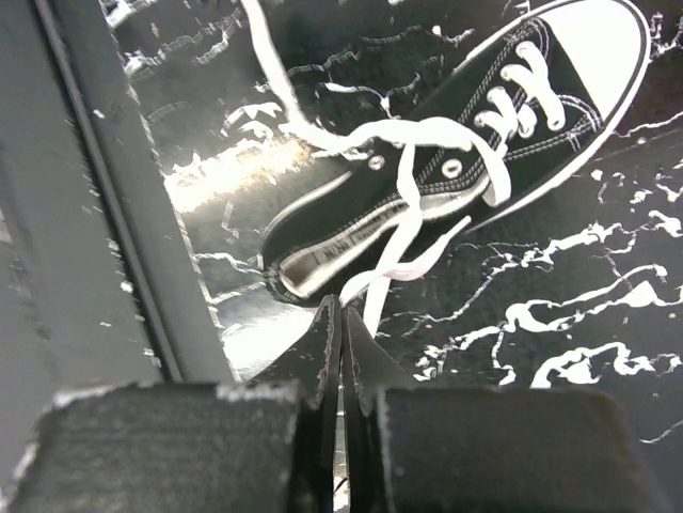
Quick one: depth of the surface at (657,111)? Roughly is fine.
26 cm.
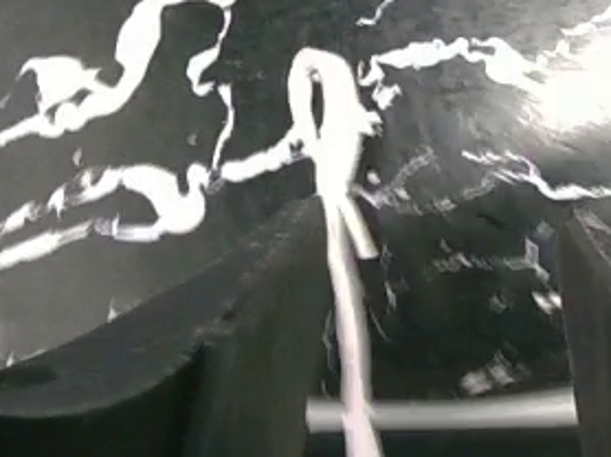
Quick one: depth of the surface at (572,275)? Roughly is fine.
13 cm.
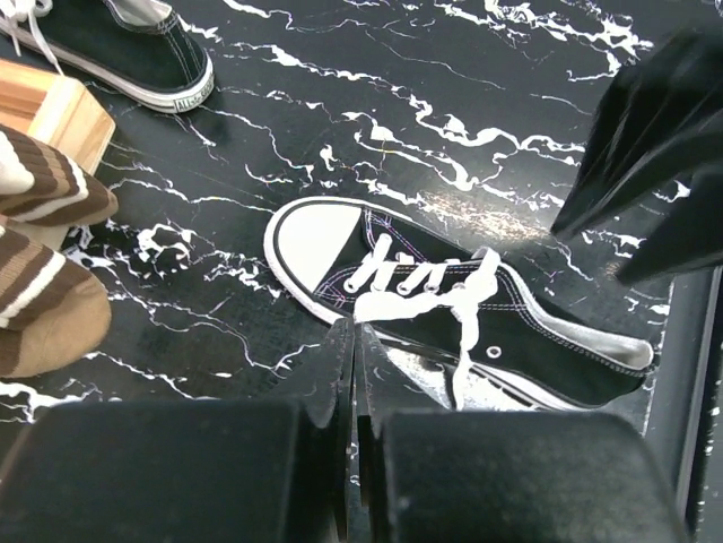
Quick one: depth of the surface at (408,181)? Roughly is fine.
35 cm.
